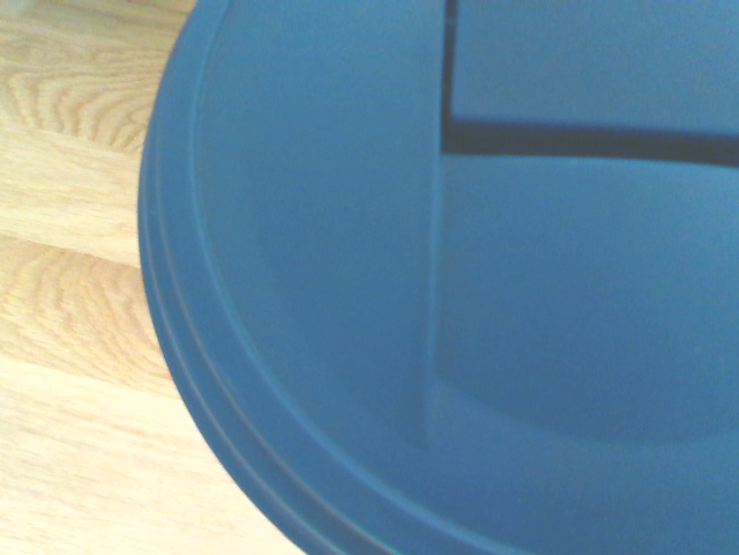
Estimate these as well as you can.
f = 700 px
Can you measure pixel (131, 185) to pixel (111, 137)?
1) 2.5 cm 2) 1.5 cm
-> 1
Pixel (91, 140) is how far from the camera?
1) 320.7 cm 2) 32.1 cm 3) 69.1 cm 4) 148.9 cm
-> 2
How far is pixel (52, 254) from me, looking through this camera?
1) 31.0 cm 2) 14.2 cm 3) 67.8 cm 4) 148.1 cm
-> 1
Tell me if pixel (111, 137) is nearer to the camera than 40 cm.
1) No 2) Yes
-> 2
